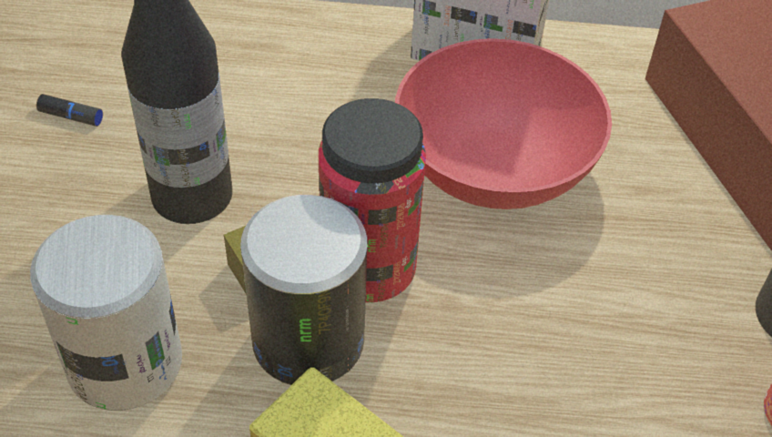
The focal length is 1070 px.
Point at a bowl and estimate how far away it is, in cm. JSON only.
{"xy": [506, 121], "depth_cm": 84.1}
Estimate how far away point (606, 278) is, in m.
0.754
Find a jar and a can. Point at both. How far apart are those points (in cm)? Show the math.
Jar: at (378, 185), depth ≈ 64.1 cm
Can: at (108, 310), depth ≈ 59.3 cm
Difference across the image ≈ 16.5 cm
Depth difference = 64.1 - 59.3 = 4.8 cm
Distance = √(difference across the image² + depth difference²) = √(16.5² + 4.8²) = 17.2 cm
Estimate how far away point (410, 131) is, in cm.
64.8
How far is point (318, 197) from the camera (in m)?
0.648
